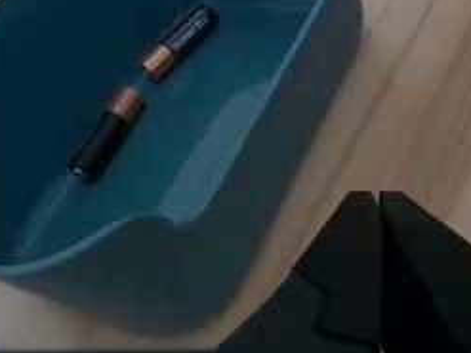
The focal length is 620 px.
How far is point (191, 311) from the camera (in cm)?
21.1
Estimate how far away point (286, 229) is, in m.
0.237
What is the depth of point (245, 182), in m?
0.209
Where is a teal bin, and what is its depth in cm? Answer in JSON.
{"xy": [130, 243], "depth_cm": 16.8}
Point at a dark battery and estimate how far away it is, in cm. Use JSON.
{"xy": [199, 23], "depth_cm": 32.6}
